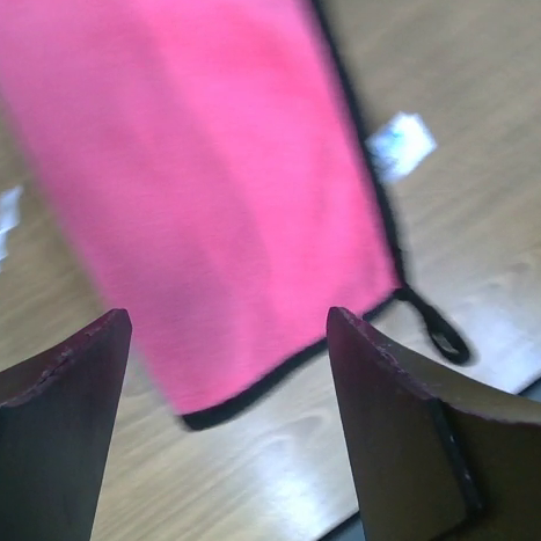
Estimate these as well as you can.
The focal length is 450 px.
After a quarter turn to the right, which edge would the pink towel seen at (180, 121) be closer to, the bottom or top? Top.
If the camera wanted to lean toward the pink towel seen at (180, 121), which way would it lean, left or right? Left.
